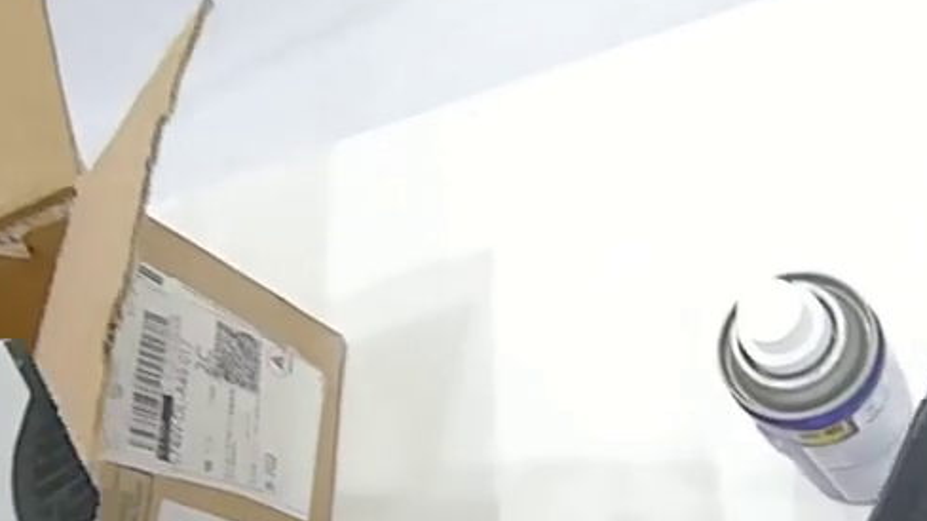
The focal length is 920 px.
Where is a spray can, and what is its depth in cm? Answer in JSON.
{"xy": [808, 362], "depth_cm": 24.1}
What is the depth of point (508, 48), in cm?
142.9
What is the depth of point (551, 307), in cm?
41.5
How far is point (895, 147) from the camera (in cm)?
36.0
